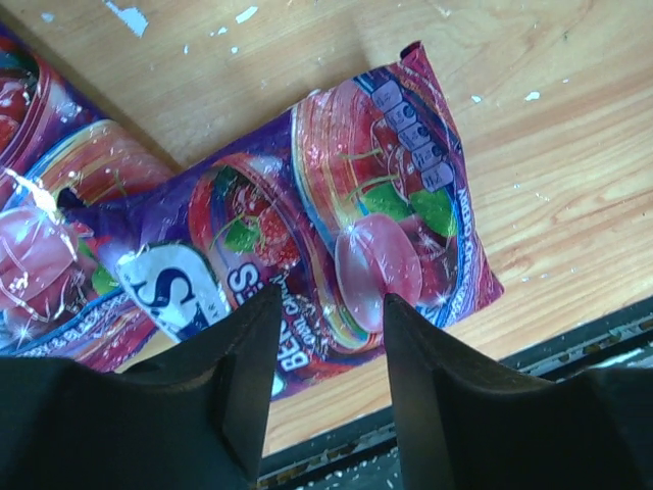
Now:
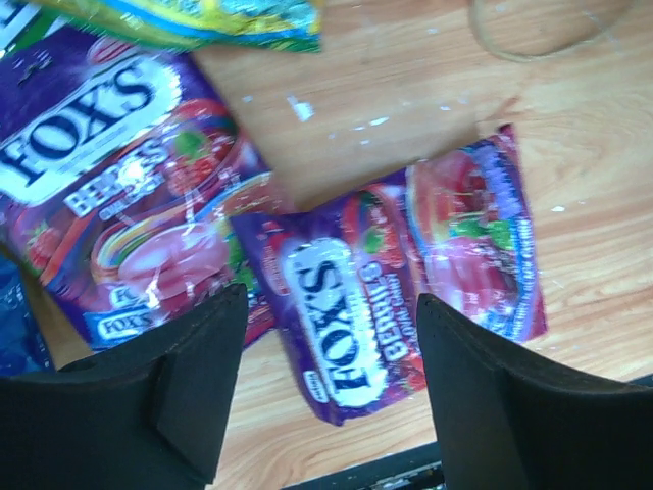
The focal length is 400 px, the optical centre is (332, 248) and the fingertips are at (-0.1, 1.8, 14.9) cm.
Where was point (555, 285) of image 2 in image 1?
[538, 199]
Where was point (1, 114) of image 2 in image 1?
out of view
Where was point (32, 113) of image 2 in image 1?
out of view
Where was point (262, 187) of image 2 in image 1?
[94, 145]
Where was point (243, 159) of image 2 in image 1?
[55, 110]
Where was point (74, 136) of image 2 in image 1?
out of view
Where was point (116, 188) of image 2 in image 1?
out of view
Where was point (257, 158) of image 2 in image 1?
[76, 104]
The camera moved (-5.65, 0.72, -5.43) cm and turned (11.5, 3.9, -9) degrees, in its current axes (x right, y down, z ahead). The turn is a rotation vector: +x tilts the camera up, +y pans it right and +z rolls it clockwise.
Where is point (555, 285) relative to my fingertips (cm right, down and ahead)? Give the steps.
In image 1: (538, 199)
Lens distortion: small
Without the rotation = (538, 199) rotated by (-11.5, -3.9, 9) degrees = (504, 309)
Disparity in x = 504 − 555 = -51 px
Pixels from centre = 504 − 332 = 172 px
Depth = (focal length × move right − pixels from centre × move ahead) ÷ disparity = (400 × (-5.65) − 172 × (-5.43)) ÷ (-51) = (-2260 − (-933.96)) ÷ (-51) = -1326.04 ÷ (-51) = 26.0 cm
Right of the camera = (x − centre x) × depth ÷ focal length = (555 − 332) × 26.0 ÷ 400 = 14.5 cm
Down from the camera = (y − centre y) × depth ÷ focal length = (285 − 248) × 26.0 ÷ 400 = 2.4 cm
Offset = (right, down, depth) − fingertips = (14.5, 2.4, 26.0) − (-0.1, 1.8, 14.9) = (14.6, 0.6, 11.1) cm
Between the fingers? no
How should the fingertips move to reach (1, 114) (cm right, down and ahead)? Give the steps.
In image 1: out of view, so can't triangulate
Depth ≈ 17.4 cm
Right of the camera ≈ -14.6 cm
Down from the camera ≈ -5.9 cm
Offset = (right, down, depth) − fingertips = (-14.6, -5.9, 17.4) − (-0.1, 1.8, 14.9) = (-14.5, -7.7, 2.5) cm
Between the fingers? no
